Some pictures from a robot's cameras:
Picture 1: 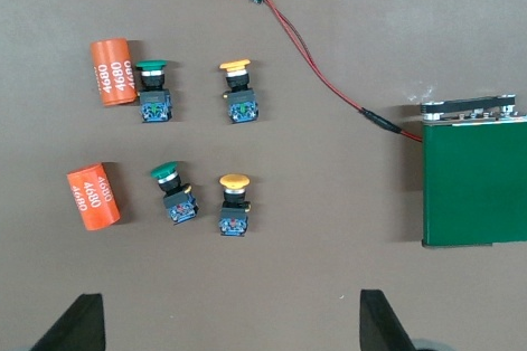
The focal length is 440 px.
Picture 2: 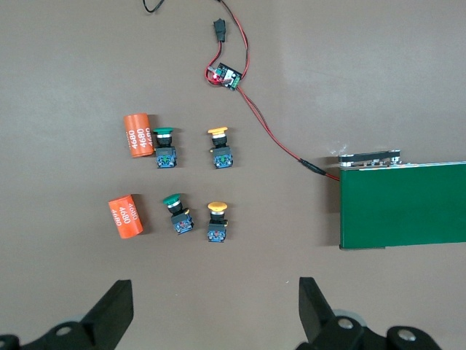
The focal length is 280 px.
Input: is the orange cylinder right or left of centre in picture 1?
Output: left
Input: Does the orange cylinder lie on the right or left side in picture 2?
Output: left
